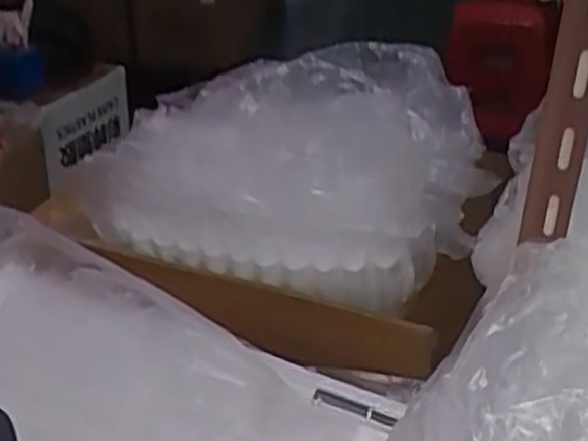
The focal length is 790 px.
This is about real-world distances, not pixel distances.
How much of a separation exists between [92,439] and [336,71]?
0.450 m

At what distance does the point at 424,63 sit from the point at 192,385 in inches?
16.28

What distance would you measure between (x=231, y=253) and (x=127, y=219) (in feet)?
0.397

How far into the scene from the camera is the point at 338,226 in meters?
0.716

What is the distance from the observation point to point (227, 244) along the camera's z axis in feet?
2.433

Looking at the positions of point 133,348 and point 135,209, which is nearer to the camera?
point 133,348

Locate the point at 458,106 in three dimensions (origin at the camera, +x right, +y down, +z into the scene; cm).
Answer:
(17.7, -12.3, 84.1)

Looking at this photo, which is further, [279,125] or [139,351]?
[279,125]

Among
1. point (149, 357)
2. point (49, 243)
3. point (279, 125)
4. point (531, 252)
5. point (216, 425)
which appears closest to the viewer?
point (531, 252)

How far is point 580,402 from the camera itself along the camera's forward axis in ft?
1.261

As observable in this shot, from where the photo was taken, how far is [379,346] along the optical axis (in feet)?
2.303

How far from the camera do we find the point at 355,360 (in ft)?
2.314

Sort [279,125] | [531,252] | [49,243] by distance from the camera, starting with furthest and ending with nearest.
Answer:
1. [279,125]
2. [49,243]
3. [531,252]

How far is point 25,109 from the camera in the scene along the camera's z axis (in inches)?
76.55

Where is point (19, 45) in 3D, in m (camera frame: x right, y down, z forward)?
(-0.706, -0.450, 2.061)

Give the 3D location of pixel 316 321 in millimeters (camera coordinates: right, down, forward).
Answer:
(21, 92, 717)

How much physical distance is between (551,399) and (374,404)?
266 millimetres

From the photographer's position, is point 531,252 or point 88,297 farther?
point 88,297

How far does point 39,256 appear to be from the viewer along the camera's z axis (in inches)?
27.10

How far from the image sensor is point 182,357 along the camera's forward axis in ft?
2.017

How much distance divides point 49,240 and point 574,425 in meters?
0.478

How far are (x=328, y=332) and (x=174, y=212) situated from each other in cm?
18.6

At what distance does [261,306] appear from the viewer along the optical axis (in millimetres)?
735
